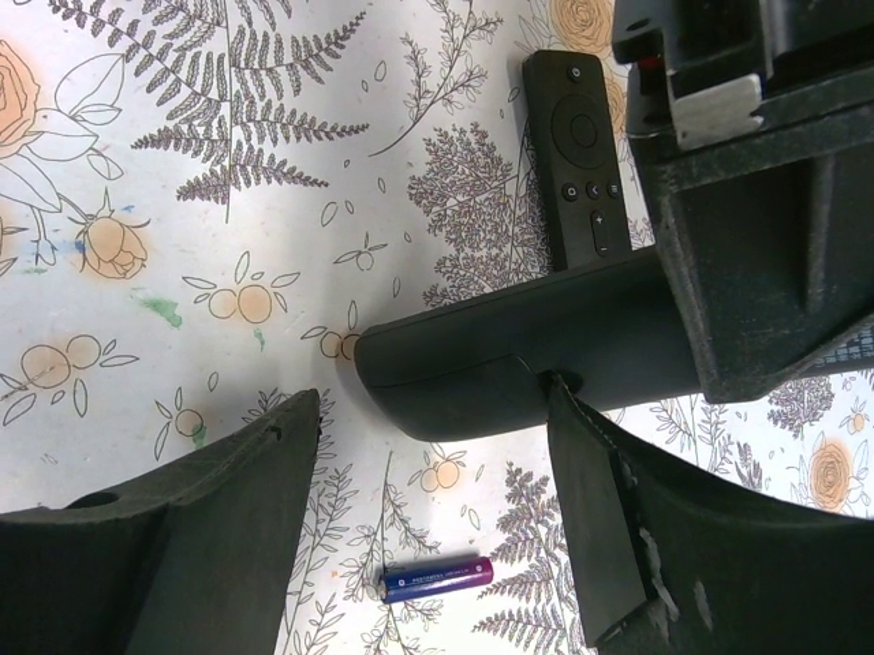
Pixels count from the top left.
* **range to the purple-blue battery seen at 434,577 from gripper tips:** 8 cm
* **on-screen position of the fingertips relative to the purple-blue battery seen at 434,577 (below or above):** above
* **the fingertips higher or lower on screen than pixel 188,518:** higher
